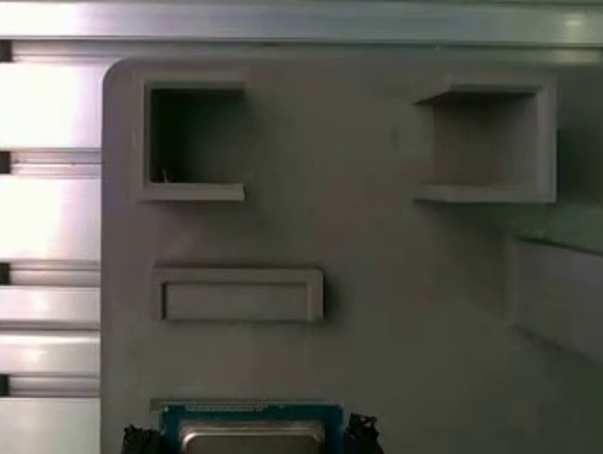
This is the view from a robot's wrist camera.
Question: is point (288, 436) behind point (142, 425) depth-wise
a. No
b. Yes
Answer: a

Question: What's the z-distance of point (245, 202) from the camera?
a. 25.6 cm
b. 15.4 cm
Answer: a

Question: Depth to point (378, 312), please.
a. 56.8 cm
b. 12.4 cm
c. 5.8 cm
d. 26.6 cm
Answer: d

